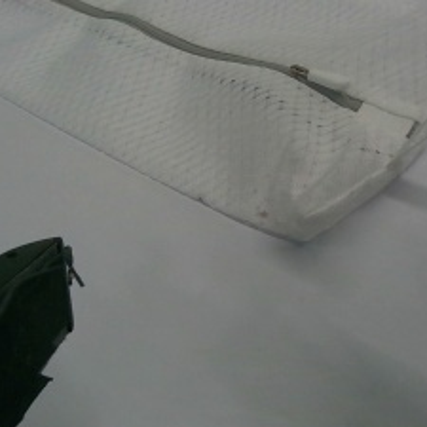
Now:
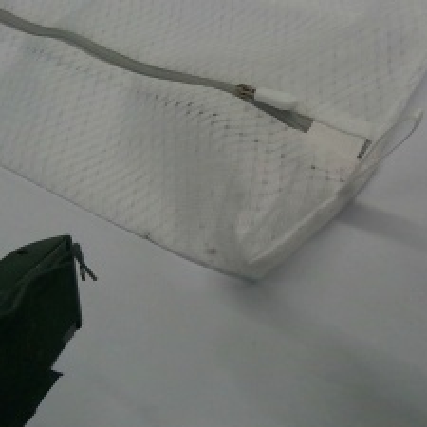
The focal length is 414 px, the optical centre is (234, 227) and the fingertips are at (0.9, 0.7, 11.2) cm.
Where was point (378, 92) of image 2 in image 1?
out of view
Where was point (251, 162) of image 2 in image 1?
[304, 134]
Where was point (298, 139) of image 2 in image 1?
[349, 117]
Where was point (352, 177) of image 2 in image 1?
[400, 152]
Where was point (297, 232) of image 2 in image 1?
[348, 196]
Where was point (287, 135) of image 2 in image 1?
[338, 113]
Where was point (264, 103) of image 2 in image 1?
[316, 83]
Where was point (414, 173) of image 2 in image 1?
out of view
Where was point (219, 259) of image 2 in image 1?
[269, 221]
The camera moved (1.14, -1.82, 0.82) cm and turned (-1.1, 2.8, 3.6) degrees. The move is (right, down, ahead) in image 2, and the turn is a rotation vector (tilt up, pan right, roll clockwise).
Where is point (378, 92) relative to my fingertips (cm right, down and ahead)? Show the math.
Match in image 1: out of view, so can't triangulate
Depth by eye ≈ 19.0 cm
Right of the camera = (x - centre x) · depth / focal length = (378 - 234) · 19.0 / 414 = 6.6 cm
Down from the camera = (y - centre y) · depth / focal length = (92 - 227) · 19.0 / 414 = -6.2 cm
From the fingertips = (right, down, depth) - fingertips = (6.6, -6.2, 19.0) - (0.9, 0.7, 11.2) = (5.7, -6.9, 7.8) cm
If I closed now, would that point be between the fingertips? no
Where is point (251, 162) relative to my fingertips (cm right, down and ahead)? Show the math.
Match in image 1: (304, 134)
Lens distortion: small
Corrected for the turn = (304, 134) rotated by (1.1, -2.8, -3.6) degrees = (277, 123)
Parallax in y = 123 - 162 = -39 px
Pixels from centre = 123 - 227 = -104 px
Depth = (focal length · move down - pixels from centre · move ahead) / parallax = (414 · (-1.82) - (-104) · 0.82) / (-39) = (-753.48 - (-85.28)) / (-39) = -668.2 / (-39) = 17.1 cm
Right of the camera = (x - centre x) · depth / focal length = (251 - 234) · 17.1 / 414 = 0.7 cm
Down from the camera = (y - centre y) · depth / focal length = (162 - 227) · 17.1 / 414 = -2.7 cm
From the fingertips = (right, down, depth) - fingertips = (0.7, -2.7, 17.1) - (0.9, 0.7, 11.2) = (-0.2, -3.4, 5.9) cm
If I closed now, would that point be between the fingertips? no
